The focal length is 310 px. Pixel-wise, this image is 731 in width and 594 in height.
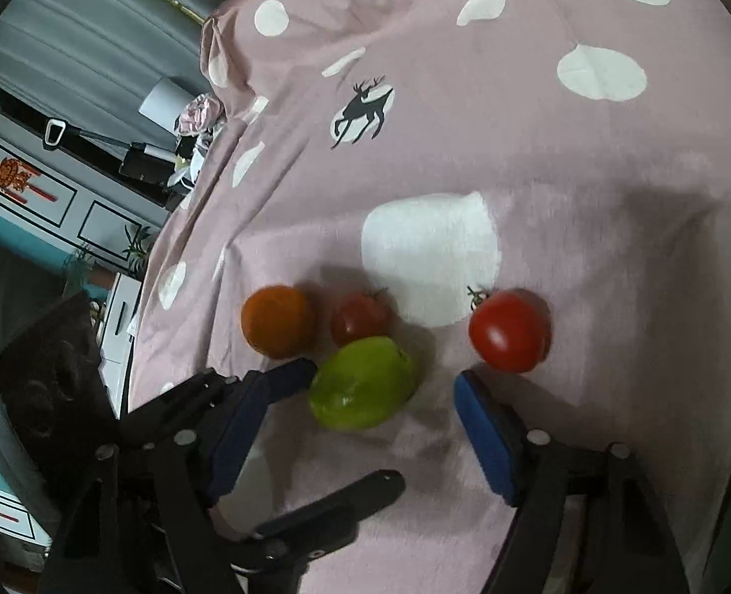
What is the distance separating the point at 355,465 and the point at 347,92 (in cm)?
32.2

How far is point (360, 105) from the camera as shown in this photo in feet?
0.788

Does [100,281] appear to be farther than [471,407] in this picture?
Yes

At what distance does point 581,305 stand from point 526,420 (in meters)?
0.046

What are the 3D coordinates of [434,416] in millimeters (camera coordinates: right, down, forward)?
(29, 50, 120)

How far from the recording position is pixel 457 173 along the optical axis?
15.4cm

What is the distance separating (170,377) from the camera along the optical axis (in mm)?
276

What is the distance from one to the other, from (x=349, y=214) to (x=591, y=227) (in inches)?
4.43

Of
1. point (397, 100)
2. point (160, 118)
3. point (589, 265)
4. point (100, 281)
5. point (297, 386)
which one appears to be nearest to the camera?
point (589, 265)

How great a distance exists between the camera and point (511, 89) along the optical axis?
152mm

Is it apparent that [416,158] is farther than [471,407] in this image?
Yes

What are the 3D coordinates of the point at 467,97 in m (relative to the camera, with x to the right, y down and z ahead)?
(0.070, -0.137, 0.171)

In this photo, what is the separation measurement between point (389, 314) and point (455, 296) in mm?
33

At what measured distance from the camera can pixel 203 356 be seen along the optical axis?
21.2 cm

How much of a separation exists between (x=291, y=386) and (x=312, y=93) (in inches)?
13.56

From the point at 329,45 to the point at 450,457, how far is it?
0.489 m

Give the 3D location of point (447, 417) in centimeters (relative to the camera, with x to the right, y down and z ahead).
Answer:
(3.3, 4.9, 11.6)

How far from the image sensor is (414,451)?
11.8 cm

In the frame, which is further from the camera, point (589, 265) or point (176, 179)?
point (176, 179)

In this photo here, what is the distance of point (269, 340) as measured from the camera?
0.153 metres

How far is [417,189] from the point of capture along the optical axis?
16.6 cm

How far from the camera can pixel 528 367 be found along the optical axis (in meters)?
0.095

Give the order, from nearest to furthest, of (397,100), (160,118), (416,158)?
(416,158) < (397,100) < (160,118)
